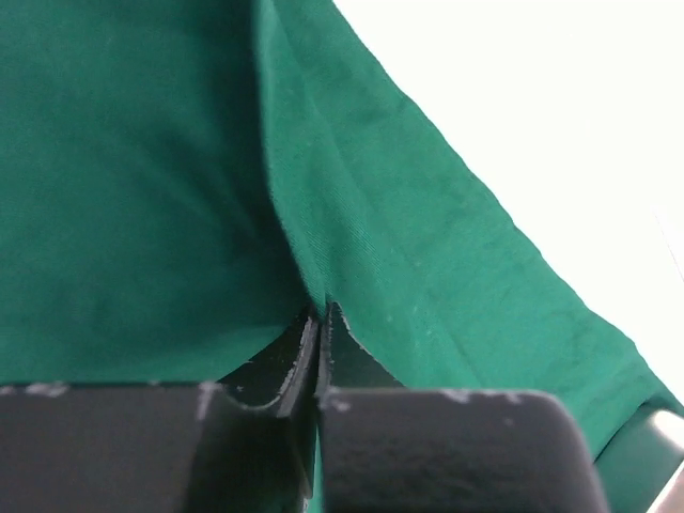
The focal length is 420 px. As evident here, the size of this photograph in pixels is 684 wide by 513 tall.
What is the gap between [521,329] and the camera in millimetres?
217

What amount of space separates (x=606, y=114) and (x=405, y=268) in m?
0.141

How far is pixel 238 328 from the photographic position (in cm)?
14.2

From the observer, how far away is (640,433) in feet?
0.995

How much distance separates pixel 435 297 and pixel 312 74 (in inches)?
4.03

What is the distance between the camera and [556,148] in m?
0.202

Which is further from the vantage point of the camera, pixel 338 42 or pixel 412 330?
pixel 412 330

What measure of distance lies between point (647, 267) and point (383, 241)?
0.743ft

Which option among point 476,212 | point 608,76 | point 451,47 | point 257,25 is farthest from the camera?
point 608,76

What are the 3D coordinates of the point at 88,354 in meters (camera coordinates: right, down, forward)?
(-0.076, 0.028, 0.125)

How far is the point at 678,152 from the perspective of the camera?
250mm

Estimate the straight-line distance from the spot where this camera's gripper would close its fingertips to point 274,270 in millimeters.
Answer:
23

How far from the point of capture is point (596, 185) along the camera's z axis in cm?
22.6

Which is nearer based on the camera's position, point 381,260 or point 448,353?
point 381,260

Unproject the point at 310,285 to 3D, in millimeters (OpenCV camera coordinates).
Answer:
(-10, 8, 141)

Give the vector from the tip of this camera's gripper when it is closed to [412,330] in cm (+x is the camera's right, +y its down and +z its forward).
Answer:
(3.5, 1.2, 2.5)

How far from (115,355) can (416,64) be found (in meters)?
0.141

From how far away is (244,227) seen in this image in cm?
13.5

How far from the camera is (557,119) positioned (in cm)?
19.7

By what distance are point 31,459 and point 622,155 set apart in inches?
10.86

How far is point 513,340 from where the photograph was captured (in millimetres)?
216

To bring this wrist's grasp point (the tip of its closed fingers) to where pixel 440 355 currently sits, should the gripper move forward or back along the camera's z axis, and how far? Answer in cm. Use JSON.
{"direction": "forward", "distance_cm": 4.1}

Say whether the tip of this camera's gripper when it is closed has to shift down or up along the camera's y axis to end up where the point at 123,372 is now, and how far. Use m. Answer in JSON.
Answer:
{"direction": "down", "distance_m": 0.018}

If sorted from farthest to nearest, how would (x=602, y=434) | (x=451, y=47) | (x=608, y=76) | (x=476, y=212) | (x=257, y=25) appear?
(x=602, y=434), (x=608, y=76), (x=476, y=212), (x=451, y=47), (x=257, y=25)

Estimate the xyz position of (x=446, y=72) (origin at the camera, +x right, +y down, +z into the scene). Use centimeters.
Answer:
(4.0, -7.2, 15.8)

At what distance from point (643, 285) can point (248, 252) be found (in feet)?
0.918
